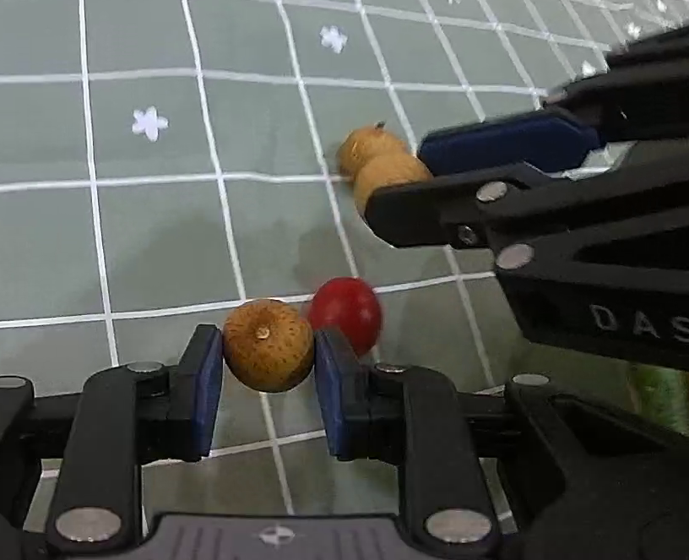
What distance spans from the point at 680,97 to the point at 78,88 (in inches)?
8.08

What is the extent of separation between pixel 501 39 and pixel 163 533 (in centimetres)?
34.5

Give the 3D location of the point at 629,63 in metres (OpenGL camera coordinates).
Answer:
(0.082, 0.058, -0.158)

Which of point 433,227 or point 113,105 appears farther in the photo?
point 113,105

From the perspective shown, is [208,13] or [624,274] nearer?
[624,274]

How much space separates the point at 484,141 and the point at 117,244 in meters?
0.124

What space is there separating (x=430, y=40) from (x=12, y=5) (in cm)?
20.8

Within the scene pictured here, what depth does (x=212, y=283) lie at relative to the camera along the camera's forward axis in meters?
0.213

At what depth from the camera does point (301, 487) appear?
0.201 metres

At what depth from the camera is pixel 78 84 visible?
0.715 feet

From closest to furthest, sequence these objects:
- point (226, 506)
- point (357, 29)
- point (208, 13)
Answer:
1. point (226, 506)
2. point (208, 13)
3. point (357, 29)

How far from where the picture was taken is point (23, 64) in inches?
8.29

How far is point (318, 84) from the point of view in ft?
0.877

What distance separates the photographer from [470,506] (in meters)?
0.068

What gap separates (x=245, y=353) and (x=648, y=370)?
173 mm

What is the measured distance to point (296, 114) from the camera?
256 millimetres

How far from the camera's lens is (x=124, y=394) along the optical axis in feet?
0.330

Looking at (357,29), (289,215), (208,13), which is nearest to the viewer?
(289,215)

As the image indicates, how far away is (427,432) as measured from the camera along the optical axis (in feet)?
0.299

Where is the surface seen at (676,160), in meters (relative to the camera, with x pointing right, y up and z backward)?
(0.064, 0.021, -0.108)

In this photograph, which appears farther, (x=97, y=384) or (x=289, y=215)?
(x=289, y=215)

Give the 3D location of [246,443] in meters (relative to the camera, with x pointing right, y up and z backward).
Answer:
(-0.031, -0.054, -0.199)

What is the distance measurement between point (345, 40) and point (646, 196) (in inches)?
8.32
